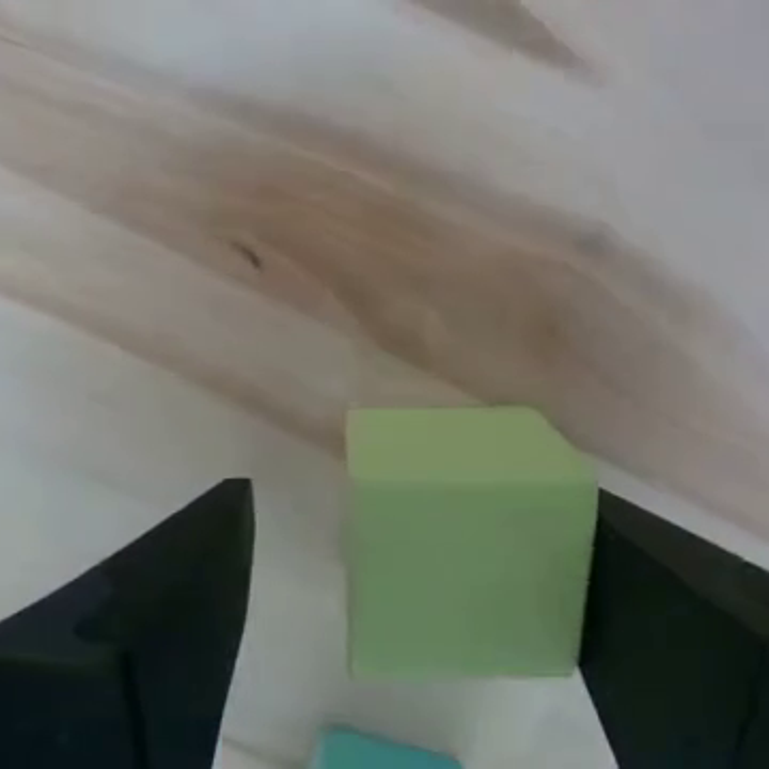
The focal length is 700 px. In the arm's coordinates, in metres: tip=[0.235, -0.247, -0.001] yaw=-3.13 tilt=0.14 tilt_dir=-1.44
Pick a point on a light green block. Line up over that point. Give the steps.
Light green block: pixel (475, 483)
Spot straight below the gripper: (402, 507)
Offset right in the picture ≈ 0.006 m
Offset up in the picture ≈ 0.013 m
Picture right, in the arm's axes = (cos(yaw), sin(yaw)) = (cos(-3.13), sin(-3.13)) = (-1.000, -0.012)
Picture up, in the arm's axes = (-sin(yaw), cos(yaw)) = (0.012, -1.000)
Move = offset right × picture right + offset up × picture up = 0.006 × (-1.000, -0.012) + 0.013 × (0.012, -1.000) = (-0.006, -0.013) m
Goal = tip + move = (0.235, -0.247) + (-0.006, -0.013) = (0.229, -0.260) m
Length of the move = √((-0.006)² + (-0.013)²) = 0.014 m
Lined up already (within 0.02 m)? 0.014 < 0.02, so yes
